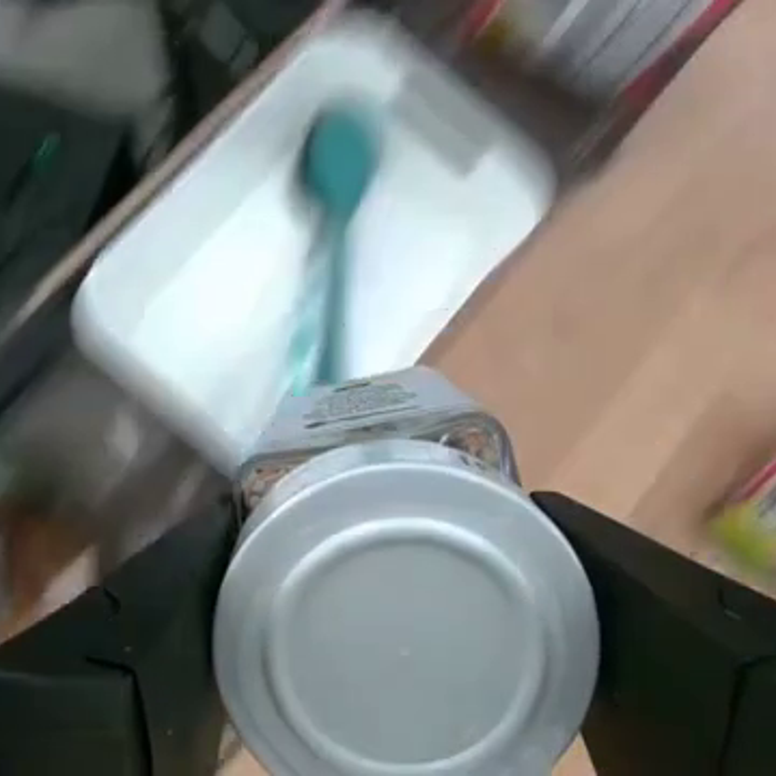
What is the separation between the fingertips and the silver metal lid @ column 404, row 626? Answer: 3.6 cm
